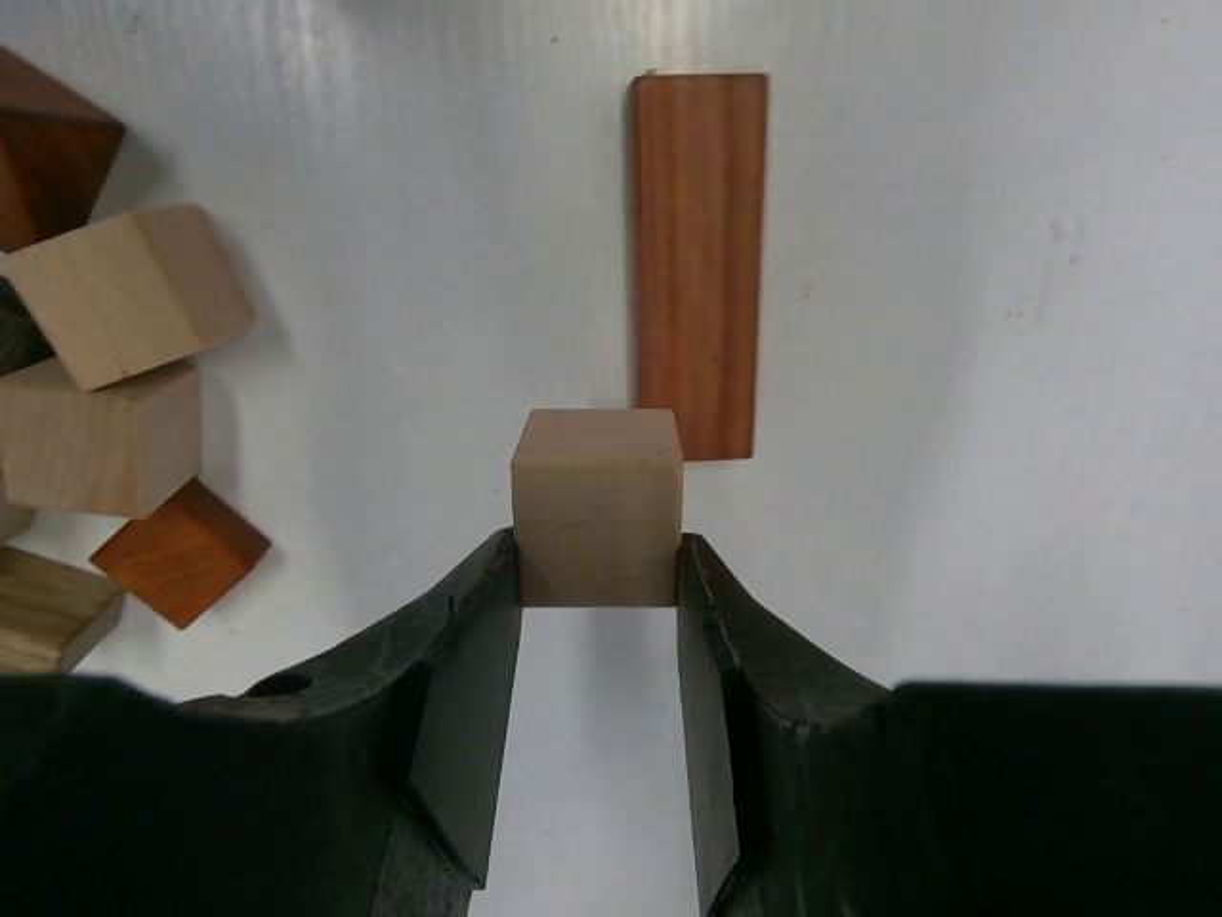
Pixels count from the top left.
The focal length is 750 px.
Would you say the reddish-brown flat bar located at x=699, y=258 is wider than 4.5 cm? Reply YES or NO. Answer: NO.
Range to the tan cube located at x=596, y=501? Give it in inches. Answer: 5.1 in.
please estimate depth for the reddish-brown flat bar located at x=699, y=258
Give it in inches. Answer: 6.8 in.
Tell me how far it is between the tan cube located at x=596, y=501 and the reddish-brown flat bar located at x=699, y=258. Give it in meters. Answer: 0.071 m.
